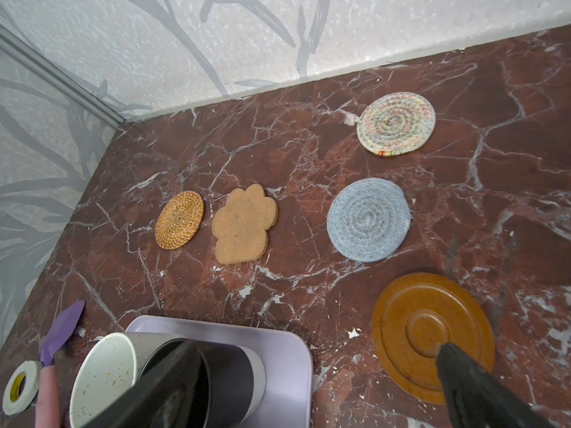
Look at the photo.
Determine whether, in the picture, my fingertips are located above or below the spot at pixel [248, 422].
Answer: Above
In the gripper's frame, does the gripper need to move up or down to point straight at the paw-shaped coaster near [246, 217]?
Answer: Down
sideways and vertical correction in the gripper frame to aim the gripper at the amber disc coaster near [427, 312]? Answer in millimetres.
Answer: 119 mm right / 109 mm down
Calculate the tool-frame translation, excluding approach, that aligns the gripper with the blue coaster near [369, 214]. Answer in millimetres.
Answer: 75 mm right / 51 mm down
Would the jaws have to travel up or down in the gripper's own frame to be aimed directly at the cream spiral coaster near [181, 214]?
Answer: Down
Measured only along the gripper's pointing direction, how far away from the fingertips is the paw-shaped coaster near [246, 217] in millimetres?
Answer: 276 mm
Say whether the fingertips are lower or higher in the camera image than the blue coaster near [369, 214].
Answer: Lower
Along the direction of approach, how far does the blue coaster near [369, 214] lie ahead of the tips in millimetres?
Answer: 214 mm
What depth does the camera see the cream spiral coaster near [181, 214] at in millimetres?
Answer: 437 mm
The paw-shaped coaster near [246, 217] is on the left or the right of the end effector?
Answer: Left
